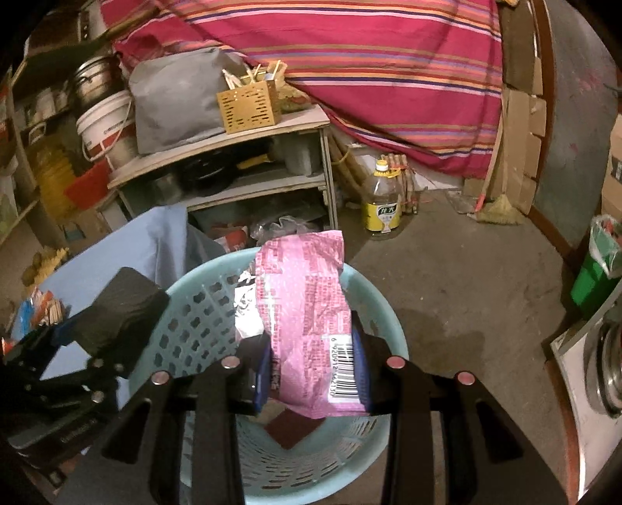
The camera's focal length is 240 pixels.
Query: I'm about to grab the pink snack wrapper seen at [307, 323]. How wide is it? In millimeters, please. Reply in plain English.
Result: The pink snack wrapper seen at [307, 323] is approximately 37 mm in width.
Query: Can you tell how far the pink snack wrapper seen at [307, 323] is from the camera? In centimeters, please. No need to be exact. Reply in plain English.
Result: In camera coordinates, the pink snack wrapper seen at [307, 323] has a depth of 10 cm.
